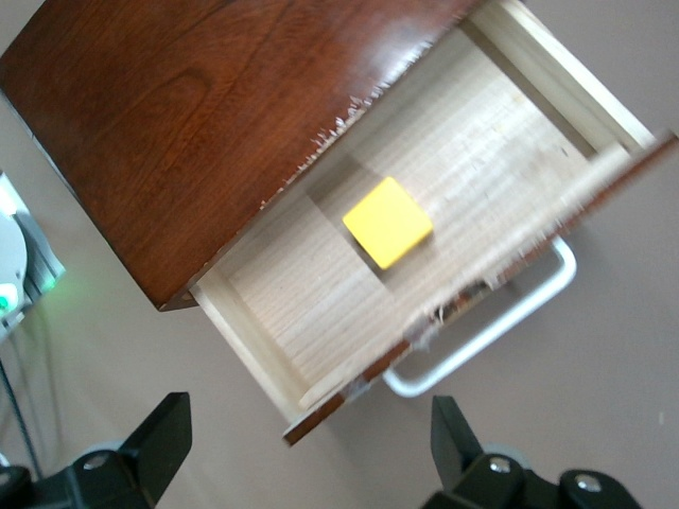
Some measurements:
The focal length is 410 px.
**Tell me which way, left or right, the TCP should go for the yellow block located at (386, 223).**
Right

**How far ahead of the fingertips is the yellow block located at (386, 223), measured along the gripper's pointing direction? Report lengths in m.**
Roughly 0.144m

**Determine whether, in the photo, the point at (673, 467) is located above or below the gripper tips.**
Below

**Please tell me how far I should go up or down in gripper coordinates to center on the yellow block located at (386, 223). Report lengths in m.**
Up 0.067m

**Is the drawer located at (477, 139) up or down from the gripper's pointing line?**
Up

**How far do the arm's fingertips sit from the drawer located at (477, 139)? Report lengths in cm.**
Roughly 25.7cm

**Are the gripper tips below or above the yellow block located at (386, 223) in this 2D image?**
Below

